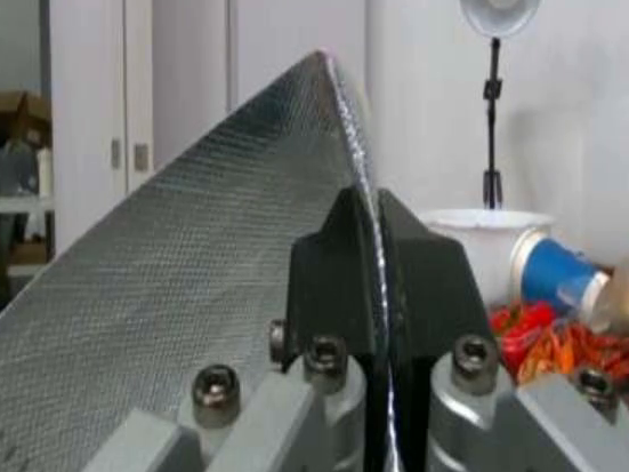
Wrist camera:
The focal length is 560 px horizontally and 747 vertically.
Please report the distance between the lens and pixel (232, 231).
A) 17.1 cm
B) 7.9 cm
A
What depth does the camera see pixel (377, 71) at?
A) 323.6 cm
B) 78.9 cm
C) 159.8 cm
C
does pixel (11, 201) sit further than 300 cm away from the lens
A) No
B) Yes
A
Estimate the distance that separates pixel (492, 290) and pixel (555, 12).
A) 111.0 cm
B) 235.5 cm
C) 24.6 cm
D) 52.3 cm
D
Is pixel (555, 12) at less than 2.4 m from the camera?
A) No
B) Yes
B
